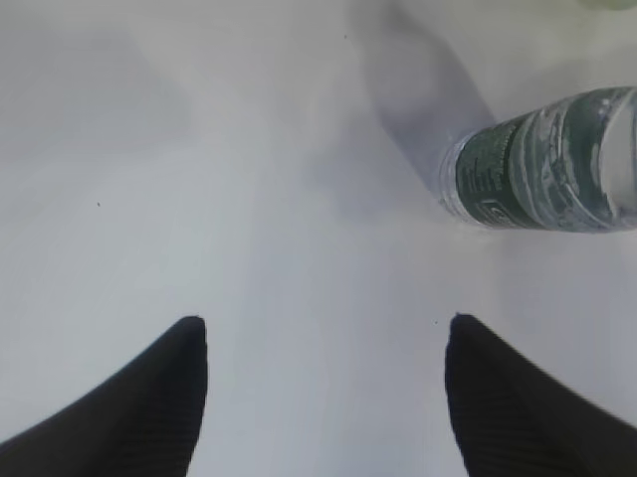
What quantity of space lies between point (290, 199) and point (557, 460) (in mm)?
218

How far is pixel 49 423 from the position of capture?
0.246ft

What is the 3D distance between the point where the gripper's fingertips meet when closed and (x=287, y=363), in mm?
164

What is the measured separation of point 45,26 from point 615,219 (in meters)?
0.279

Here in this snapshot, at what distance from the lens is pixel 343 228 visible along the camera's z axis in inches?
11.06

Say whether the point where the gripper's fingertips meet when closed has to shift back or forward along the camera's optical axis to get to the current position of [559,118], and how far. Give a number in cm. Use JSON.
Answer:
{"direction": "forward", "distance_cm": 7.1}

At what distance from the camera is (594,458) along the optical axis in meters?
0.065

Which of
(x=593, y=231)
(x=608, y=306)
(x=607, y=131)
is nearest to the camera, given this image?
(x=607, y=131)

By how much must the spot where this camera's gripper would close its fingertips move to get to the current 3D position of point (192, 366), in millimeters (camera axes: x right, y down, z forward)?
(-29, -1, -15)

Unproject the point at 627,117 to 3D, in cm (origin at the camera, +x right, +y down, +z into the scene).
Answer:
(10.7, -3.6, 17.2)

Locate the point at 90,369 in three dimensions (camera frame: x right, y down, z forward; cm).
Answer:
(-12.0, 7.8, 26.0)

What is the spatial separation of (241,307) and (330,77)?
0.140m

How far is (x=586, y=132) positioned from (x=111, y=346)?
0.798 feet

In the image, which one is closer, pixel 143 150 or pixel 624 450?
pixel 624 450

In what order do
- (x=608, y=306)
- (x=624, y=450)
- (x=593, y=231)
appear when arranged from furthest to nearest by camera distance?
1. (x=608, y=306)
2. (x=593, y=231)
3. (x=624, y=450)

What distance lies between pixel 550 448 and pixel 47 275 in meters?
0.255

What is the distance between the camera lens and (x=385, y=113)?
0.284 meters

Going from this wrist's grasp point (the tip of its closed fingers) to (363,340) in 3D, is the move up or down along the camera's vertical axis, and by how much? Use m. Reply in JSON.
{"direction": "down", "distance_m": 0.037}

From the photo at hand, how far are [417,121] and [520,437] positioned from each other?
0.747ft

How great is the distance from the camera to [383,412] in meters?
0.286

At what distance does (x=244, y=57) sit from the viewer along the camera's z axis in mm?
271

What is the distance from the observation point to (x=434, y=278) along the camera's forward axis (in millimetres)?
290

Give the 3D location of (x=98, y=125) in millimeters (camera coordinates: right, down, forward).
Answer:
(-116, -51, 260)

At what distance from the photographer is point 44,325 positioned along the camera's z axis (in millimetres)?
256

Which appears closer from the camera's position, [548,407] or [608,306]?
[548,407]

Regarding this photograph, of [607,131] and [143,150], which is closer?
[607,131]

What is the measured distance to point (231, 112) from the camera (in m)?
0.270
